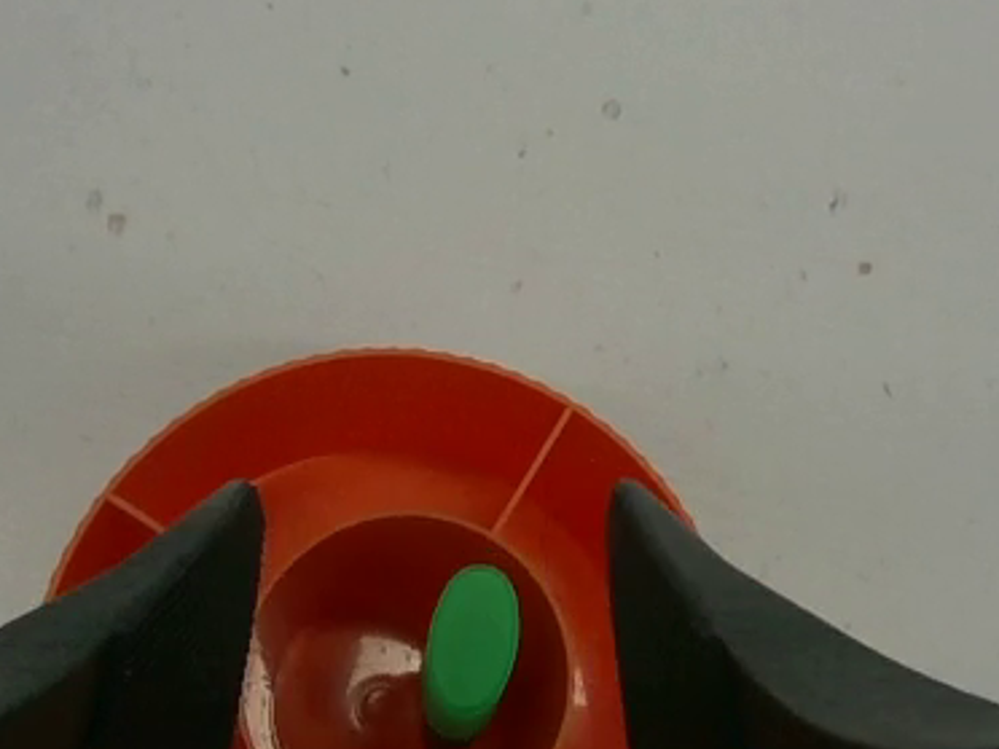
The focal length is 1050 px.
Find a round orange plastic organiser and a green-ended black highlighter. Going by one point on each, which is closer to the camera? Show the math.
Round orange plastic organiser: at (412, 412), depth: about 24.6 cm
Green-ended black highlighter: at (465, 648), depth: about 17.9 cm
Comparison: 17.9 < 24.6
Answer: green-ended black highlighter
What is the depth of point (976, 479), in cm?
35.4
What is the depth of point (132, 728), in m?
0.095
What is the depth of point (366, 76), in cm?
37.8
